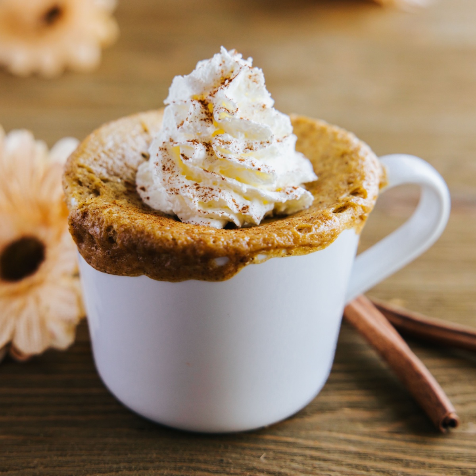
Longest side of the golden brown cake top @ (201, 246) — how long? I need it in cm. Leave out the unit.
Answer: 8.7
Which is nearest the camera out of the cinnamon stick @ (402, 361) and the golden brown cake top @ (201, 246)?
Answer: golden brown cake top
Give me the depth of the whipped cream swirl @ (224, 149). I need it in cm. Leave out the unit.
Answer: 23.7
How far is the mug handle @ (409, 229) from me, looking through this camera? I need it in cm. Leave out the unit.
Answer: 26.8
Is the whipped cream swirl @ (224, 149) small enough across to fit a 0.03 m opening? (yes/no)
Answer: no
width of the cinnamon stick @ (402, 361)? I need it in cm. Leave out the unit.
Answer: 0.9
